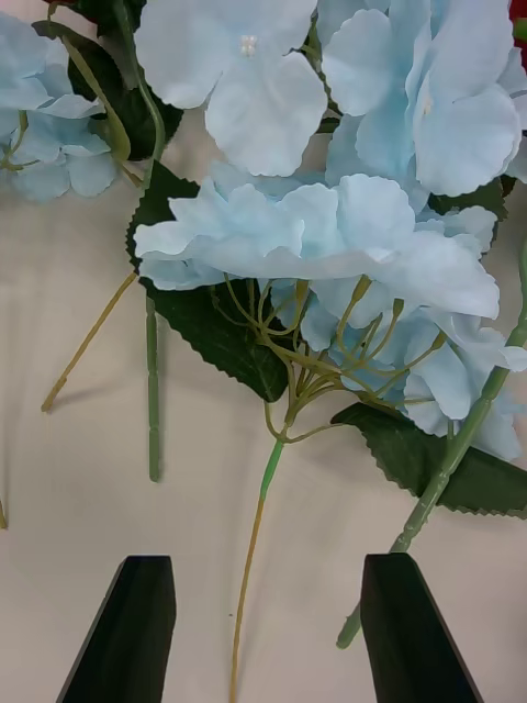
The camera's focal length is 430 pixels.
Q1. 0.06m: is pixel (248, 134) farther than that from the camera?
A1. Yep.

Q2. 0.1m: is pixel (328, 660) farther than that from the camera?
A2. Yep.

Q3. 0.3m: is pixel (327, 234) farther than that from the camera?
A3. Nope.

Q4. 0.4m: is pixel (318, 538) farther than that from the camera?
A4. Nope.

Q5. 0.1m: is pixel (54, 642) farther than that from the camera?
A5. Yep.

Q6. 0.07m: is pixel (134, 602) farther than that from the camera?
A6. Yep.

